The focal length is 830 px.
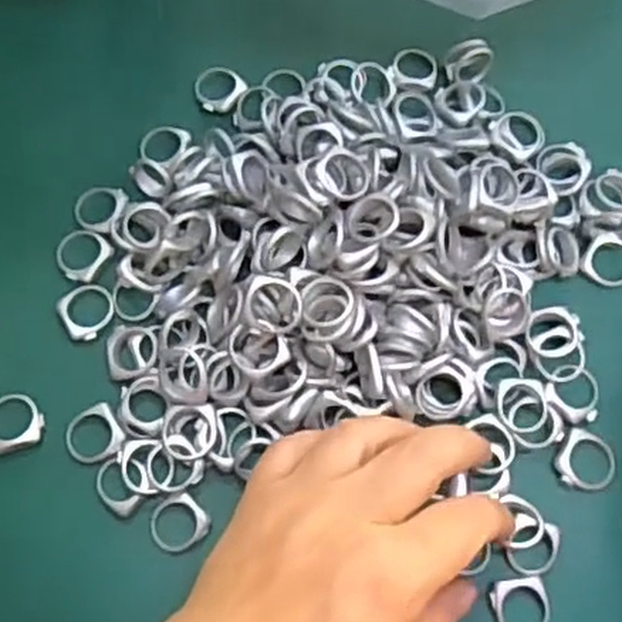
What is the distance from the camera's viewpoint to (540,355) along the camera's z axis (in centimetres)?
34.4

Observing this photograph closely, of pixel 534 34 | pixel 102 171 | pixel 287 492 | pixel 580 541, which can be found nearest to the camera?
pixel 287 492

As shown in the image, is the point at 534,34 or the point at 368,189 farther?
the point at 534,34

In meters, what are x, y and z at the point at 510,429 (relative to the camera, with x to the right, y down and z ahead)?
(0.079, 0.047, 0.332)

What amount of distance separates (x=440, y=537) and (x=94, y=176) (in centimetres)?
21.3

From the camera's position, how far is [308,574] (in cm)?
26.5

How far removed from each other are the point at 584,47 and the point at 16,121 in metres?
0.28

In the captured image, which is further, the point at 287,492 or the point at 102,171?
the point at 102,171

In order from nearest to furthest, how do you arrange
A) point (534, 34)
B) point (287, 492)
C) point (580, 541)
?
point (287, 492) < point (580, 541) < point (534, 34)

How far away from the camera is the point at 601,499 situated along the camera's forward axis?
336 millimetres

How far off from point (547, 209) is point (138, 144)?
0.596 ft

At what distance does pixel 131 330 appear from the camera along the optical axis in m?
0.34

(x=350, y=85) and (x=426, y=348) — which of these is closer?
(x=426, y=348)

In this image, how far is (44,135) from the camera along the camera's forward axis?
14.48 inches

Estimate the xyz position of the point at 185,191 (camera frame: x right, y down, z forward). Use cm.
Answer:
(-5.3, -5.0, 34.6)

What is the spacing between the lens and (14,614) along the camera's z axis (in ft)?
1.02

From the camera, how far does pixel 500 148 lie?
1.197 ft

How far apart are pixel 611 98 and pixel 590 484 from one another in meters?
0.19

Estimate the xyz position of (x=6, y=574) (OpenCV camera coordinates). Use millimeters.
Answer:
(-116, 100, 313)

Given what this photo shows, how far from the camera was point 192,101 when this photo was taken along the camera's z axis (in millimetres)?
378

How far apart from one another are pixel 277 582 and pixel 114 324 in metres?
0.13

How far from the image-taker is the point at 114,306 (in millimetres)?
344

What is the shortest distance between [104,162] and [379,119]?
4.87 inches
